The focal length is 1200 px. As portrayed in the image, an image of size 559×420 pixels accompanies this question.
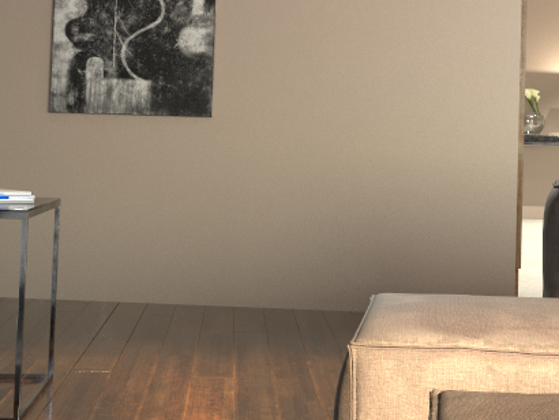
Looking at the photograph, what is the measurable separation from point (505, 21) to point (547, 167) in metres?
7.45

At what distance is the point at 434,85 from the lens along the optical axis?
537cm

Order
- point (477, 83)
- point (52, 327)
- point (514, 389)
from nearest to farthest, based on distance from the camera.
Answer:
point (514, 389)
point (52, 327)
point (477, 83)

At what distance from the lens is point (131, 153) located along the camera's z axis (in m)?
5.57

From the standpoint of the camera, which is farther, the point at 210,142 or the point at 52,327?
the point at 210,142

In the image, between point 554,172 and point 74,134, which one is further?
point 554,172

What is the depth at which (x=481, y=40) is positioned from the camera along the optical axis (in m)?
5.33

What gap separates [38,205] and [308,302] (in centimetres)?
224

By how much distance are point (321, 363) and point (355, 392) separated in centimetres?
183

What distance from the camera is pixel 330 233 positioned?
17.9ft

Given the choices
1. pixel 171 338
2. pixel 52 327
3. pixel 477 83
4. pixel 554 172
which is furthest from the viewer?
pixel 554 172

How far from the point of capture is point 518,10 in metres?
5.30

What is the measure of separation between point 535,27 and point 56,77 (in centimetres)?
792

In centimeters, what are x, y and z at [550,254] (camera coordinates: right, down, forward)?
(71, 12, 313)

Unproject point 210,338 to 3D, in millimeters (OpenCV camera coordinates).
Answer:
(-259, 484, 4675)

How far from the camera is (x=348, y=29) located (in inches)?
213

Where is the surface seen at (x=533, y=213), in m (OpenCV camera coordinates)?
(2.68, 0.04, 12.55)

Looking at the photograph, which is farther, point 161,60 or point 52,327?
point 161,60

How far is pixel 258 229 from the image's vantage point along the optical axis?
5.51 meters

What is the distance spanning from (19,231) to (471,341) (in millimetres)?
3638

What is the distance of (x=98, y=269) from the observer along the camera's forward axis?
18.4 ft

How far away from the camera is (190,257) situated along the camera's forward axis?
5.56m

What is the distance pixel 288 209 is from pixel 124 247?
0.77 meters
